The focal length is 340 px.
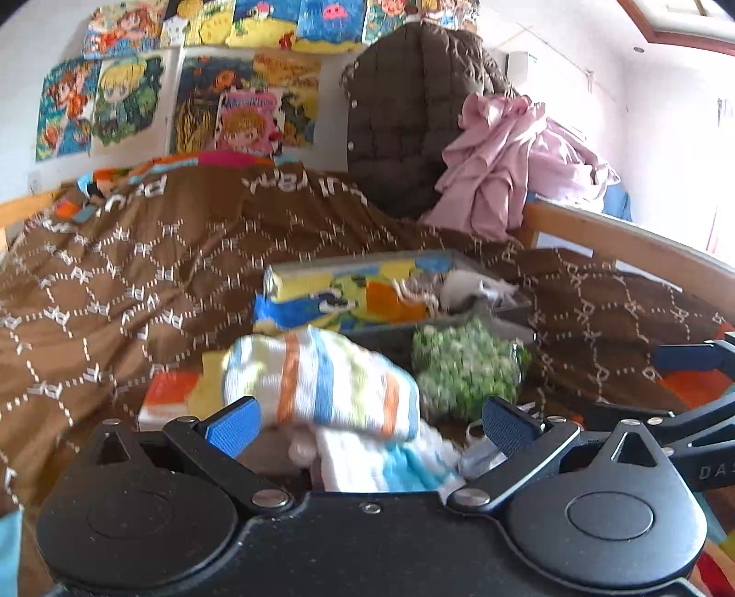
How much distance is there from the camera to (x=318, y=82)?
1080 mm

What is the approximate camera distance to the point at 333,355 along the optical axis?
10.56 inches

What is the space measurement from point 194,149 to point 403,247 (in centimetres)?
87.2

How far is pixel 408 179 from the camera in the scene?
88.5 centimetres

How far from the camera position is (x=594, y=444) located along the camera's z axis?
75 millimetres

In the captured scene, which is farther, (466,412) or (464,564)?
(466,412)

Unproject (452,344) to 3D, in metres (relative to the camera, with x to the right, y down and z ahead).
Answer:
(0.087, 0.030, 0.367)

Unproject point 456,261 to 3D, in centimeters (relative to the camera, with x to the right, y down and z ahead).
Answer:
(16.3, -10.7, 64.3)

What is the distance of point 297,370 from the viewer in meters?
0.235

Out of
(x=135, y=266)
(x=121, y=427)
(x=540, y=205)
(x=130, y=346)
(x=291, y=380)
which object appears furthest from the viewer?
(x=540, y=205)

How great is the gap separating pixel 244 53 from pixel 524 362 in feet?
4.290

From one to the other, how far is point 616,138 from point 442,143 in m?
2.473

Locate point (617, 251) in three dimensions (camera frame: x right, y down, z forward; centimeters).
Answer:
(44.2, -11.7, 49.7)

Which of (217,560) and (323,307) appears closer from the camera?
(217,560)

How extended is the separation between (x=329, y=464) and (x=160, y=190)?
2.374ft

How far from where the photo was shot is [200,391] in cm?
24.0

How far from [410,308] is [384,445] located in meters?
0.239

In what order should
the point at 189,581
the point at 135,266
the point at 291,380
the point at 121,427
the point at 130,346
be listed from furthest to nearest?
the point at 135,266 > the point at 130,346 > the point at 291,380 > the point at 121,427 > the point at 189,581

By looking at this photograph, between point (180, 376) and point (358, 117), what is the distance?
0.960 metres

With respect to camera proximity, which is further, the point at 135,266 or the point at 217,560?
the point at 135,266

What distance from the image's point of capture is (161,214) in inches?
23.07

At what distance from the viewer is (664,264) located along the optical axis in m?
0.415

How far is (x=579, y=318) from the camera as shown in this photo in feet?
1.376
